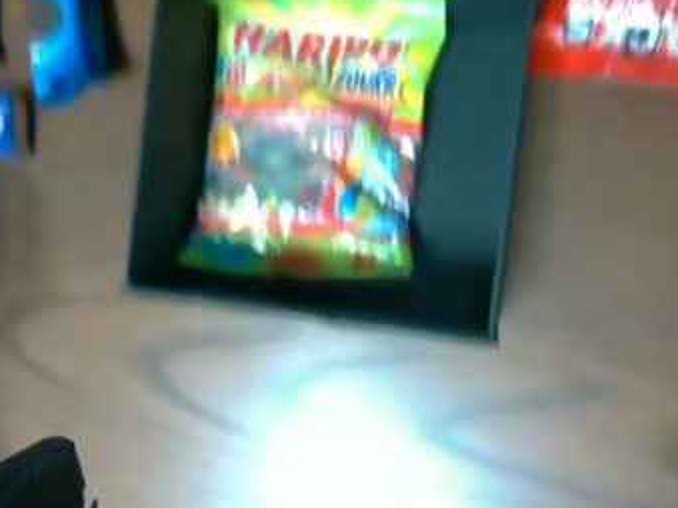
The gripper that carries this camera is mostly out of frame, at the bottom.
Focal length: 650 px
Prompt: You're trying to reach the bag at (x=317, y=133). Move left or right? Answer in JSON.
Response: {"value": "left"}

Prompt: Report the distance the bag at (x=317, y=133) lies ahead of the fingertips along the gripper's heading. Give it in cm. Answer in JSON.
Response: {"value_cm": 30.2}

